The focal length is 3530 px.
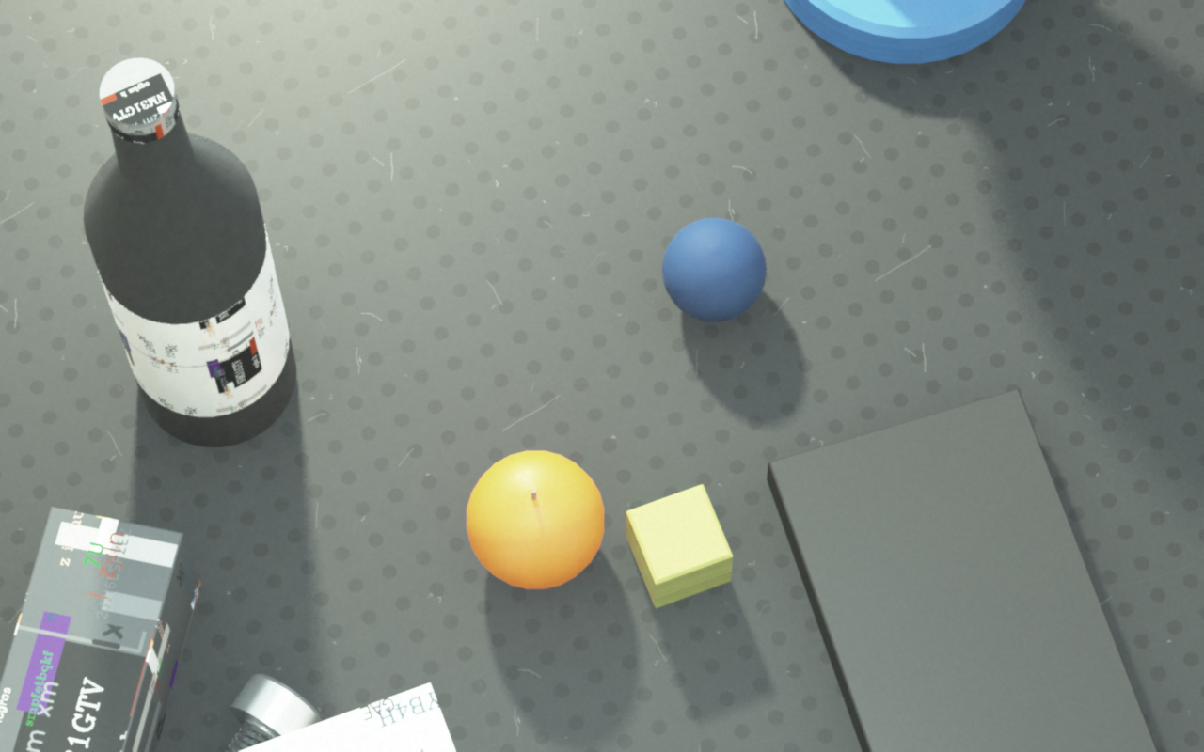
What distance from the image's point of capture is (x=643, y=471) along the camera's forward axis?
1679 mm

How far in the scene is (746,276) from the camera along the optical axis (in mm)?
1671

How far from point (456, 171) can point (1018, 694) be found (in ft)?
1.25

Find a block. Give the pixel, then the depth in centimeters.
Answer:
[679, 546], 162.4 centimeters

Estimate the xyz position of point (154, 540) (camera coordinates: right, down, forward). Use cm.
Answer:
(-20.1, 7.4, 158.9)

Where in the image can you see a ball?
(714, 270)

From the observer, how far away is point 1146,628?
1648 mm

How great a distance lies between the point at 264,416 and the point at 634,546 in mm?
187

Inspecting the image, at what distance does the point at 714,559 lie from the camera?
63.86 inches

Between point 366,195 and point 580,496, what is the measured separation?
0.21 metres

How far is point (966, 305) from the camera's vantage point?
5.611 feet

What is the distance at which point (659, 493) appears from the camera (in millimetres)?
1675

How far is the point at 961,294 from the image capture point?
5.618 ft

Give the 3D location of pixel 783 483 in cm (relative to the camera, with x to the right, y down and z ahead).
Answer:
(8.5, 5.0, 164.9)

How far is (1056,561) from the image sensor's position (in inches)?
64.33

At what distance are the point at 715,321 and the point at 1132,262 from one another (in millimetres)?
208
